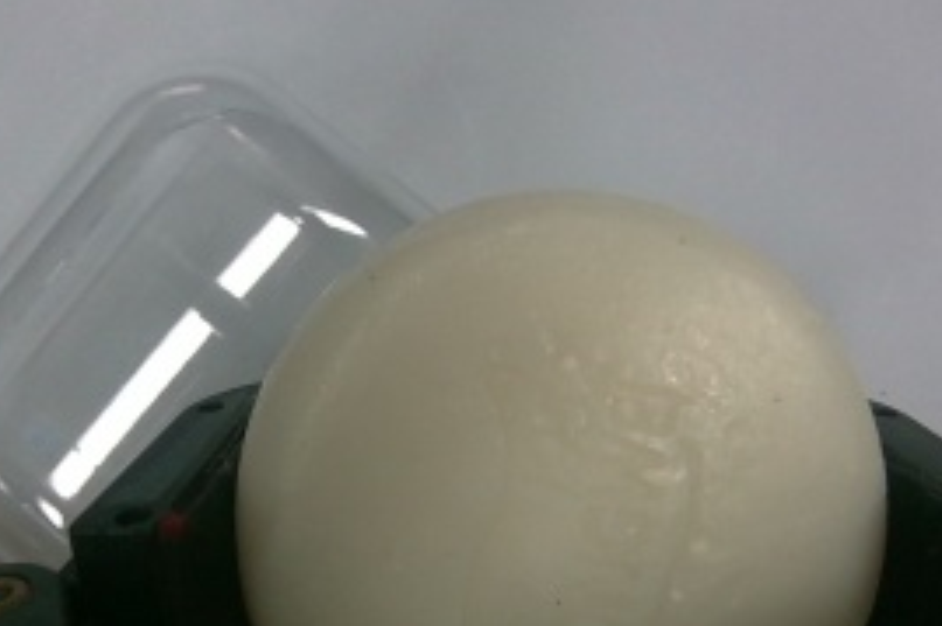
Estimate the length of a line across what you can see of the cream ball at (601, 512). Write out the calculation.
Physical size ≈ 6.4 cm
Opposite edges: (239, 512), (884, 512)
Size in the image = 884 - 239 = 645 px
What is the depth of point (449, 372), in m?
0.070
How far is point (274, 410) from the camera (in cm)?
7.6
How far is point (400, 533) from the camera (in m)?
0.070
